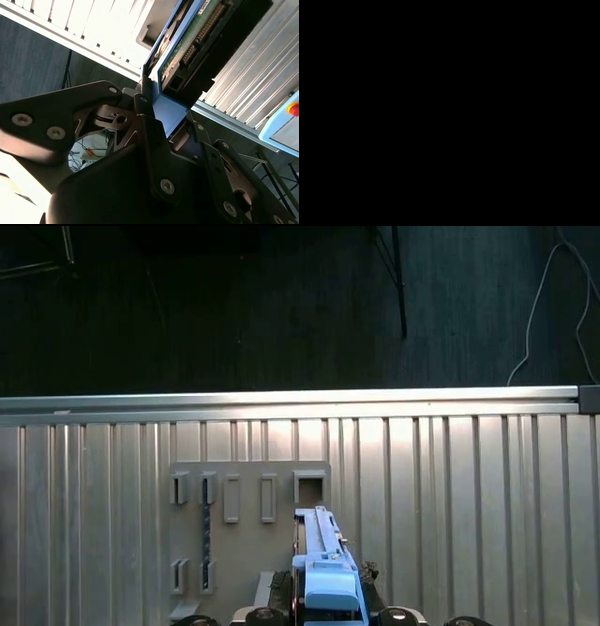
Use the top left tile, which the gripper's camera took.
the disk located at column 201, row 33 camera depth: 10.7cm
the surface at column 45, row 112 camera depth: 7.5cm
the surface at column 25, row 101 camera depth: 7.5cm
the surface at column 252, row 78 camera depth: 48.9cm
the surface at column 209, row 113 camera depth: 54.4cm
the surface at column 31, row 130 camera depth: 6.6cm
